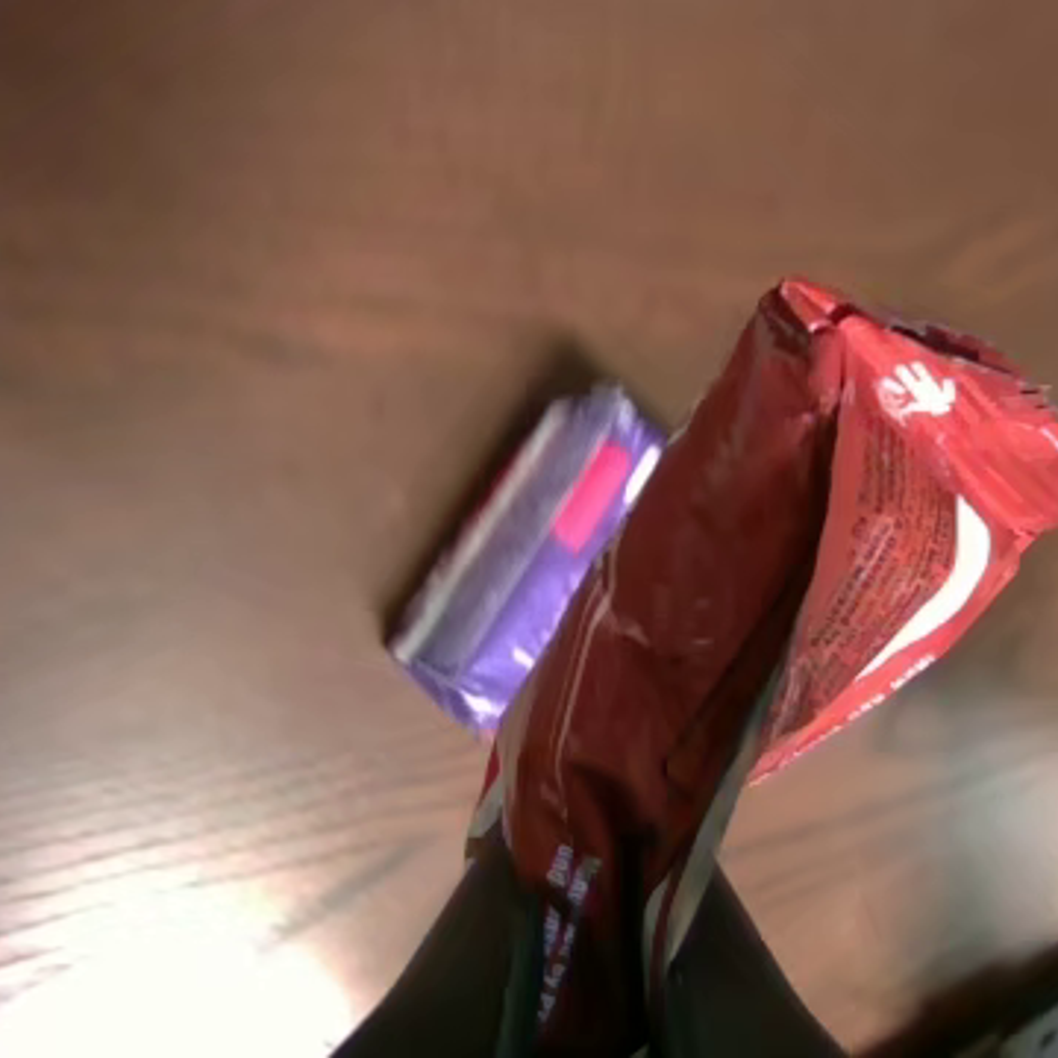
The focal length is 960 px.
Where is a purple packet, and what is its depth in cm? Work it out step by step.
Position in the image: (486, 612)
Edge pixels: (432, 696), (625, 397)
Size in the image = sqrt((625 - 432)**2 + (696 - 397)**2) = 356 px
Physical size ~ 12.1 cm
Distance = focal length * physical size / size in the image = 960 * 12.1 / 356 = 32.6 cm
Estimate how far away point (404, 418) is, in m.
0.347
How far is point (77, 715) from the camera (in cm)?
30.0
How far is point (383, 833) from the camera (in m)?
0.352
